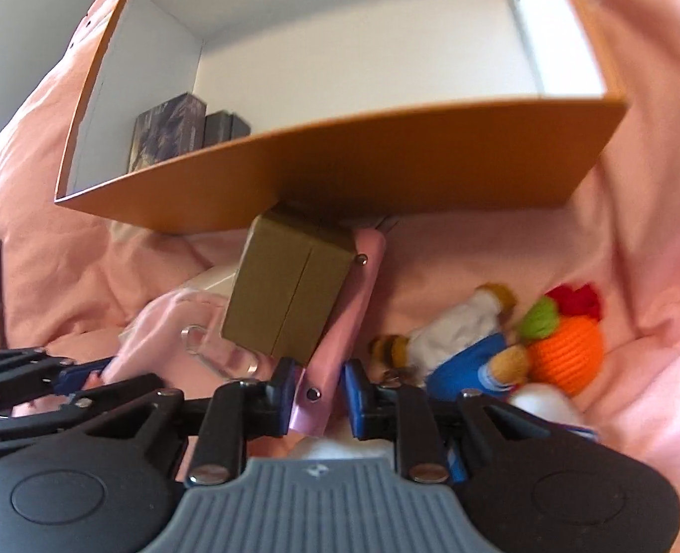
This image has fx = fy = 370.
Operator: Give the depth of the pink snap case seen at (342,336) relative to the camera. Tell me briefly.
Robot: Around 0.15 meters.
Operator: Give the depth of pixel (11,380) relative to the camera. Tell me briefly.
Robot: Around 0.14 meters.
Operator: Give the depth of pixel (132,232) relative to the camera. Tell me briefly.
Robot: Around 0.26 meters.
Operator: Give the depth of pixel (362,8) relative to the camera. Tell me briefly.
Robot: Around 0.24 meters.
